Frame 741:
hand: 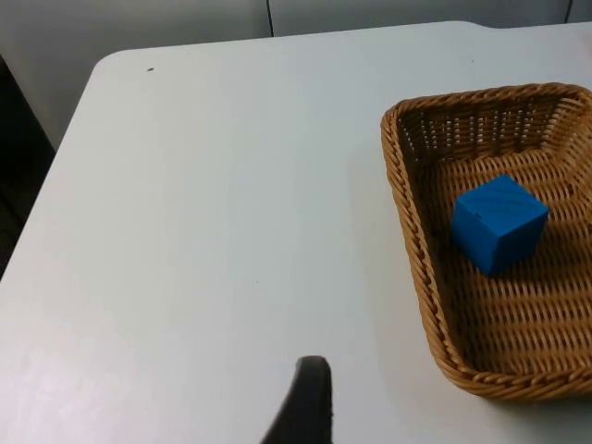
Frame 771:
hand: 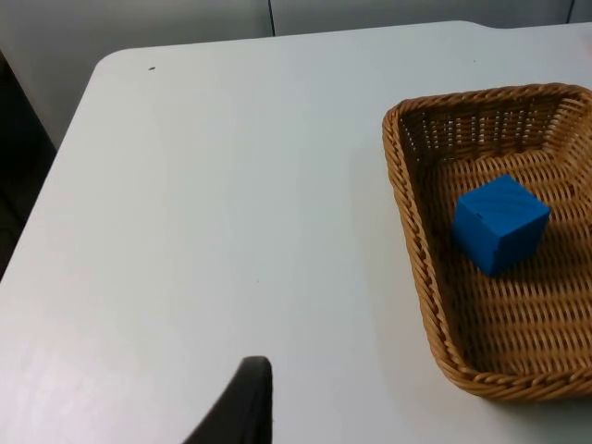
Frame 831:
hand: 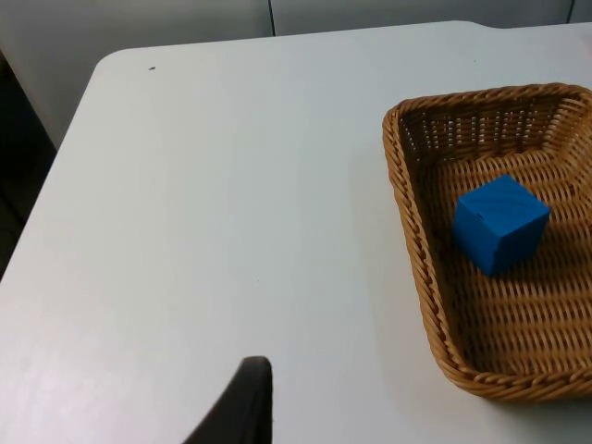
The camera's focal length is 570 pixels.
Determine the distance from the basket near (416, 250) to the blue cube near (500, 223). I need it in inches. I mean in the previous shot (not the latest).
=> 2.7 inches
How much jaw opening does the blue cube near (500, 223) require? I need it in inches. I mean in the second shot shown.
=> 2.7 inches
